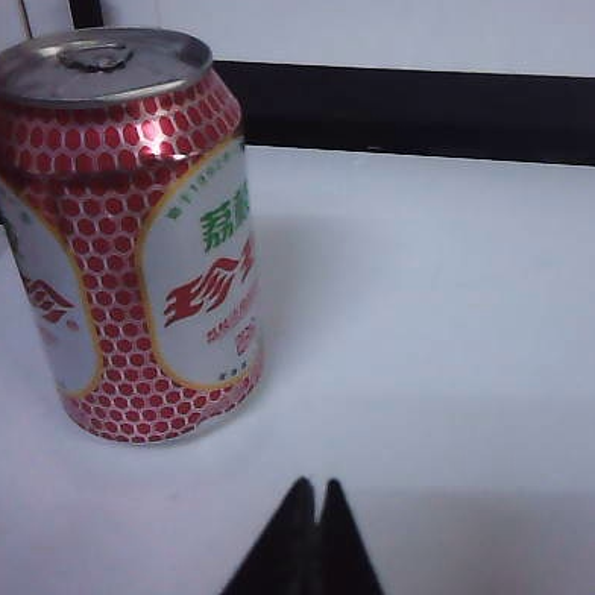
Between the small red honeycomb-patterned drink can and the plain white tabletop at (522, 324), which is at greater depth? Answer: Between the plain white tabletop and the small red honeycomb-patterned drink can, the one that lies farther from the camera is the plain white tabletop.
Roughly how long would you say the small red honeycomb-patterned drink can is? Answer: The longest side of the small red honeycomb-patterned drink can is approximately 12.0 cm.
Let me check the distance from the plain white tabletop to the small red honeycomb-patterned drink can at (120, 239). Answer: A straight line from the plain white tabletop to the small red honeycomb-patterned drink can would be 15.9 cm long.
